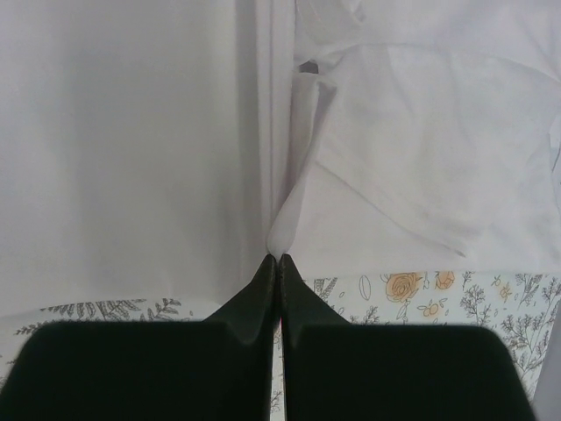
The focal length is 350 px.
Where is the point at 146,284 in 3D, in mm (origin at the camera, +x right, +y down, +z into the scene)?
(-75, 39, 192)

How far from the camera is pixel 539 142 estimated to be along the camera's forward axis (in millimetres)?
254

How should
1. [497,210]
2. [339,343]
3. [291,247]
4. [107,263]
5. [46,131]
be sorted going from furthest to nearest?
[497,210] > [291,247] > [107,263] > [46,131] > [339,343]

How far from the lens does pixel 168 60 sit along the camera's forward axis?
0.545ft

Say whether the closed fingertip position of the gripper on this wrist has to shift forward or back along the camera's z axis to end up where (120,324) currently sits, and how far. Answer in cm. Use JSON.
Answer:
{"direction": "back", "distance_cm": 11.5}

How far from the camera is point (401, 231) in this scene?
0.233 meters

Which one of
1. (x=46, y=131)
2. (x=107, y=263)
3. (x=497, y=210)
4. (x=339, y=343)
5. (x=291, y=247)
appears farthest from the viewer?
(x=497, y=210)

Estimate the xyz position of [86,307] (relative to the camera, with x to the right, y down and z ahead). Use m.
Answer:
(-0.106, 0.051, 0.186)

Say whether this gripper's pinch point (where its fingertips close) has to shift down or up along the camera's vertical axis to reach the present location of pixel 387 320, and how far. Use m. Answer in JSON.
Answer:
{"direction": "down", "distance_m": 0.060}

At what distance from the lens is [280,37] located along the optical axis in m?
0.176

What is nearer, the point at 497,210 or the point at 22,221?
the point at 22,221

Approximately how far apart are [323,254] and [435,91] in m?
0.123

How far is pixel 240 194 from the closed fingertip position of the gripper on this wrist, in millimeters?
58

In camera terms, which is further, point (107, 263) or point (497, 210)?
point (497, 210)

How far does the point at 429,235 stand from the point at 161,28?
0.683 ft

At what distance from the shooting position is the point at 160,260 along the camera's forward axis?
0.191 metres

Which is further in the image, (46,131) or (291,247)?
(291,247)

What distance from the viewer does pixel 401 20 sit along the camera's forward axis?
191 mm

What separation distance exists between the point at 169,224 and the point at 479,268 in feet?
0.774

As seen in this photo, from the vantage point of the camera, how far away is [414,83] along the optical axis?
0.205m

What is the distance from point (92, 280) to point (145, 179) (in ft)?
0.203

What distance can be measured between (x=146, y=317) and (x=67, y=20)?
153mm

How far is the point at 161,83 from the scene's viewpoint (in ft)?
0.551

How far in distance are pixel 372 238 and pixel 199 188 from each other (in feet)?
0.381

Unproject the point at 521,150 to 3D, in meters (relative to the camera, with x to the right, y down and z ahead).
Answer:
(0.177, -0.047, 0.250)

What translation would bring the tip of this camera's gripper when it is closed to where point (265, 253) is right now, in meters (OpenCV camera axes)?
(-0.008, 0.004, 0.059)

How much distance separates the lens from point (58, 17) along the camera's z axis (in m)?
0.149
